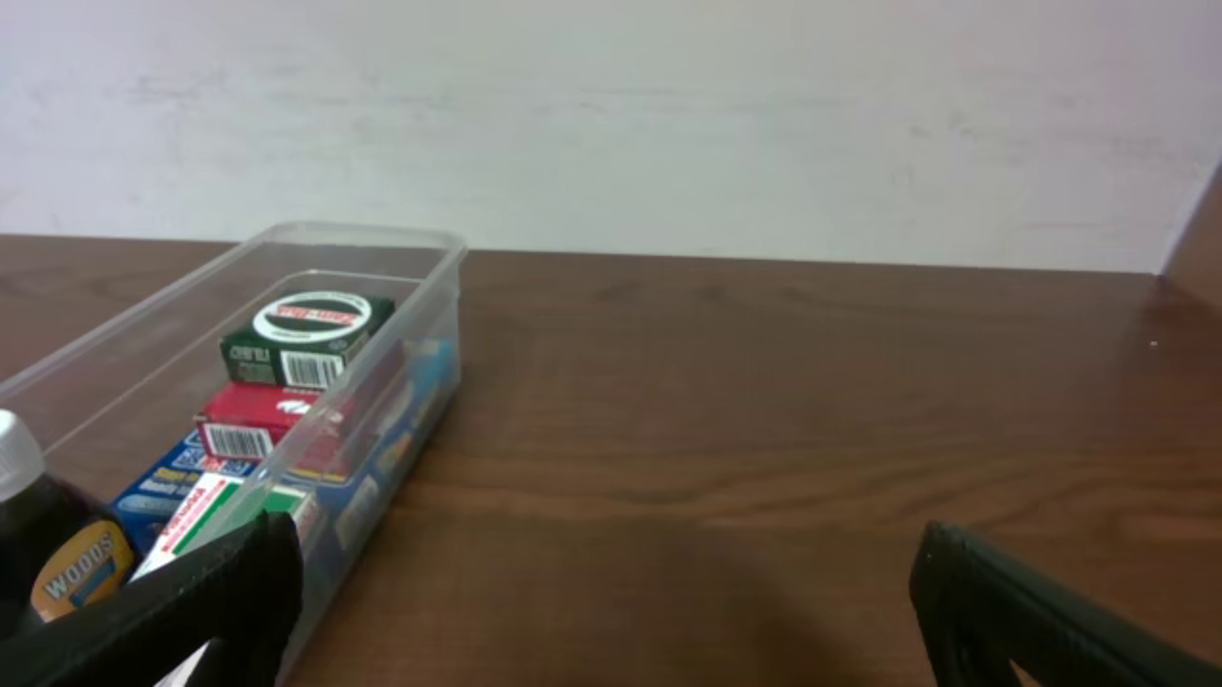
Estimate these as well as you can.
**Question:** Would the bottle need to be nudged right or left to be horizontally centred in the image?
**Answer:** Right.

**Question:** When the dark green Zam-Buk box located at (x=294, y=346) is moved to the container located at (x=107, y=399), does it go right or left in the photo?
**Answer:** Left.

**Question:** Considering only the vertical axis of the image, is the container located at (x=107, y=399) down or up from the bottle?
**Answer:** Up.

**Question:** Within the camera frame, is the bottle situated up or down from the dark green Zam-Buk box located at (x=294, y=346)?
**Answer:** Down.

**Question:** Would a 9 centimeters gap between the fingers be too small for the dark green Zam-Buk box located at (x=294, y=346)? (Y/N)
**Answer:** N.

